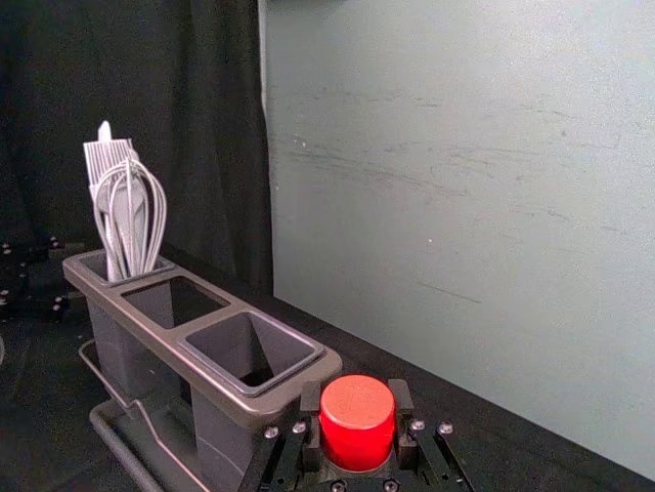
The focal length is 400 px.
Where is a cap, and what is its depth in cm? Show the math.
Location: (355, 415)
Endpoints: (320, 423), (394, 423)
Size in pixels = 394 − 320 = 74 px
Real size ≈ 2.5 cm
Depth = focal length × real size / size in pixels = 400 × 2.5 / 74 = 13.5 cm
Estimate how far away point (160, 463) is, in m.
0.318
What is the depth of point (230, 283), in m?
0.660
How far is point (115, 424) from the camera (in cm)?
35.0
